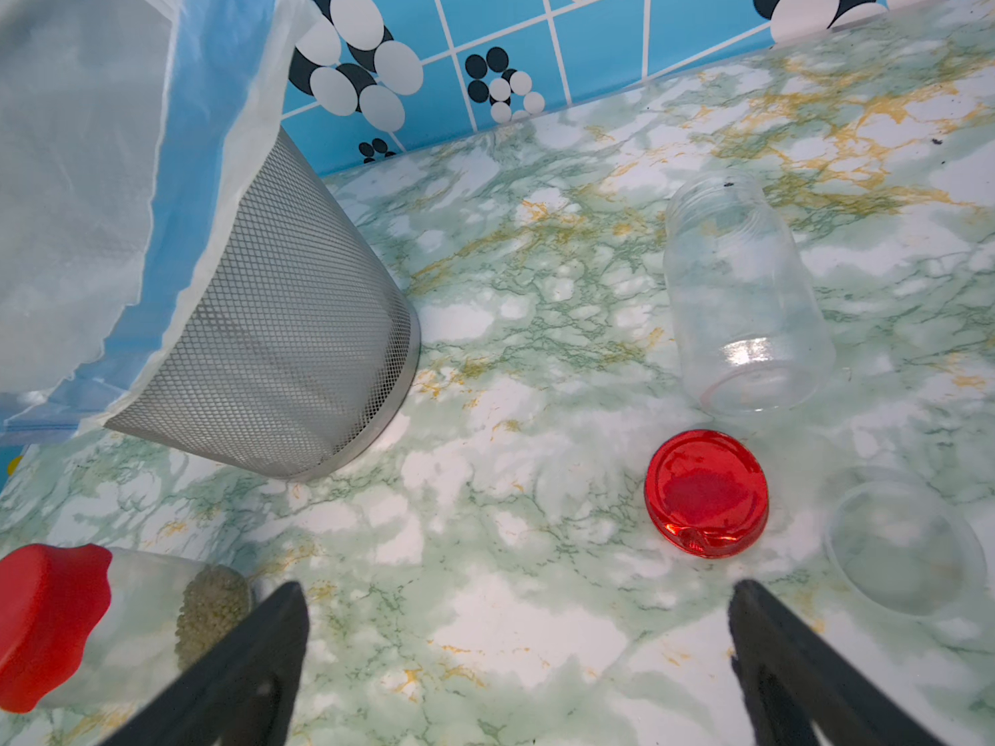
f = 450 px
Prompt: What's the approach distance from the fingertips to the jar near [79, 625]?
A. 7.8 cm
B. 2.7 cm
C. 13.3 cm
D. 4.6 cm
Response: A

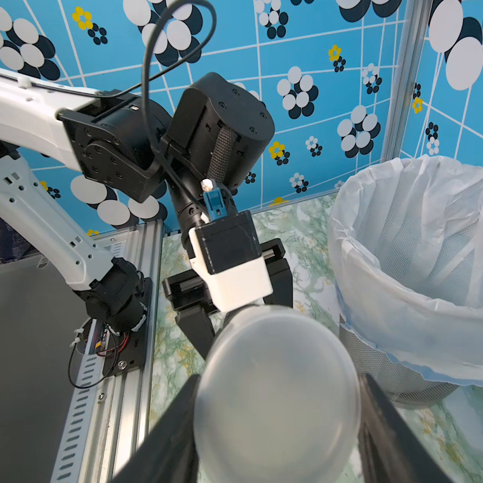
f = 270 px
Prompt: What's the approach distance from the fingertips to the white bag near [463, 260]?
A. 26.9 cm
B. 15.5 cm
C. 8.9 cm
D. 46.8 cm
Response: A

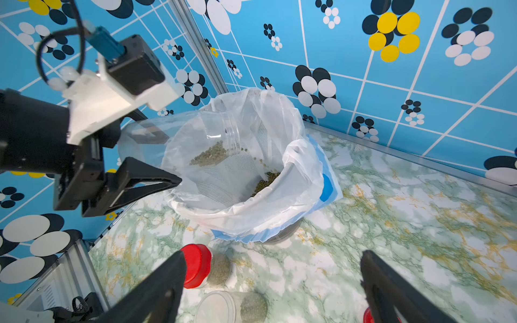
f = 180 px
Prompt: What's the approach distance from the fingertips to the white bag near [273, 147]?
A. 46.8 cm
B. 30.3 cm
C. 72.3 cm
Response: B

